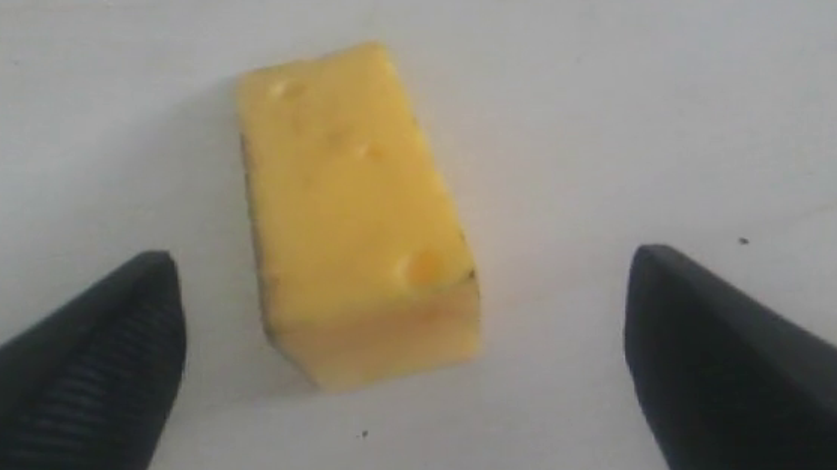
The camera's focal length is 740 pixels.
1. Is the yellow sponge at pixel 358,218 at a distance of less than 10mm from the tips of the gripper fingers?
no
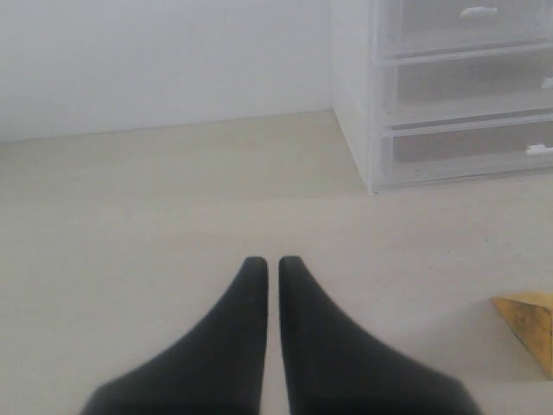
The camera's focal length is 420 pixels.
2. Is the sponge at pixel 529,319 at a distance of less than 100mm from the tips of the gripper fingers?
no
